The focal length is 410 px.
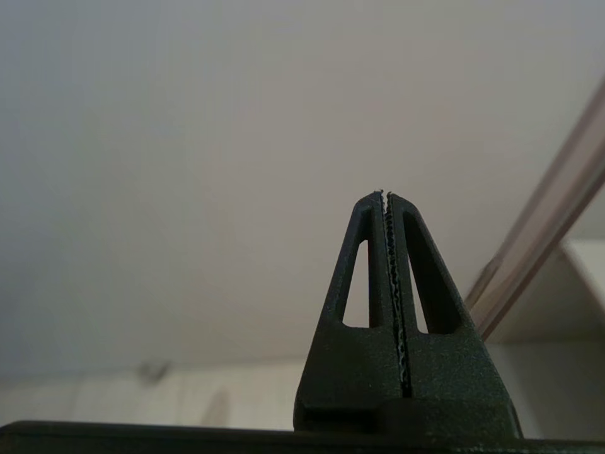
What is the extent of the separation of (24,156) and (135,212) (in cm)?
12.3

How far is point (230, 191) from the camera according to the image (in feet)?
1.683

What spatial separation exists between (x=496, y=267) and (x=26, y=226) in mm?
687

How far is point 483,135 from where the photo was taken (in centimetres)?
47.8

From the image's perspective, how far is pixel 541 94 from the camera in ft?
1.443

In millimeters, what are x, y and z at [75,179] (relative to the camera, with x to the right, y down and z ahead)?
(-251, -53, 480)

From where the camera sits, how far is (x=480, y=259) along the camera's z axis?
0.671m

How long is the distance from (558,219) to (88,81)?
0.627 meters

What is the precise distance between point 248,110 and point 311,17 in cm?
11.5

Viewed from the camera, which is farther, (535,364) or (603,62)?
(535,364)

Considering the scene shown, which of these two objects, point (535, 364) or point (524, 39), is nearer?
point (524, 39)

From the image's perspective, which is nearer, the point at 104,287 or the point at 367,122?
the point at 367,122

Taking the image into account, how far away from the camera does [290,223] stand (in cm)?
56.4

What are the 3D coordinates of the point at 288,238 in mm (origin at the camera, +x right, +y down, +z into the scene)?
(-17, 16, 586)

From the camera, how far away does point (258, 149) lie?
1.547 ft

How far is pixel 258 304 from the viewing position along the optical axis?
2.295ft

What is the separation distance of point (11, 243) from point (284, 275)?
1.153ft

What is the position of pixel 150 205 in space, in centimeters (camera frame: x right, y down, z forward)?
(-18.4, -2.7, 51.8)

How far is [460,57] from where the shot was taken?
15.89 inches

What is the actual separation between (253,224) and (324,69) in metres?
0.235

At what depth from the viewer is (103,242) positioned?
55.3 centimetres
